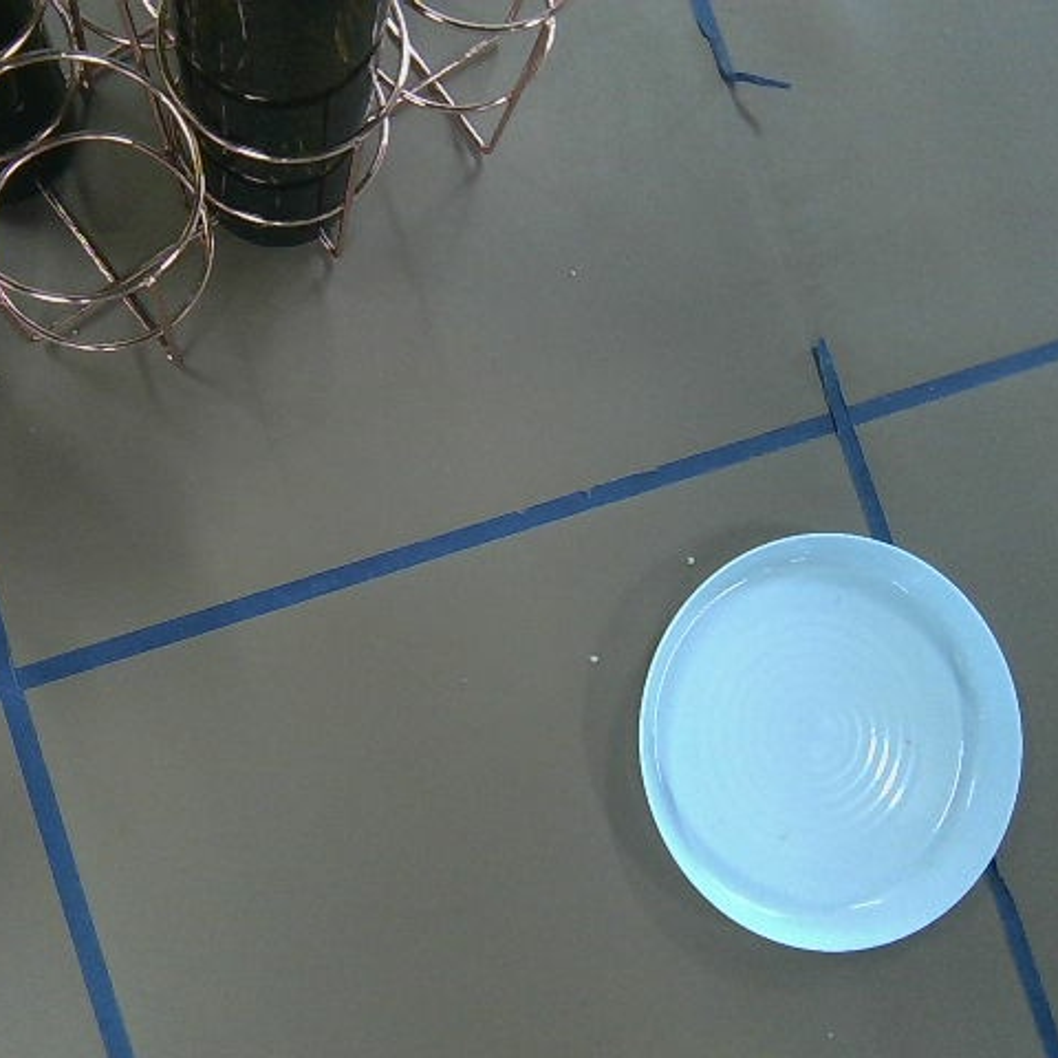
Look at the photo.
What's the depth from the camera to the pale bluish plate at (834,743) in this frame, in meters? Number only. 0.471
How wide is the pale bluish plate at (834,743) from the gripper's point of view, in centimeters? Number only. 18.0
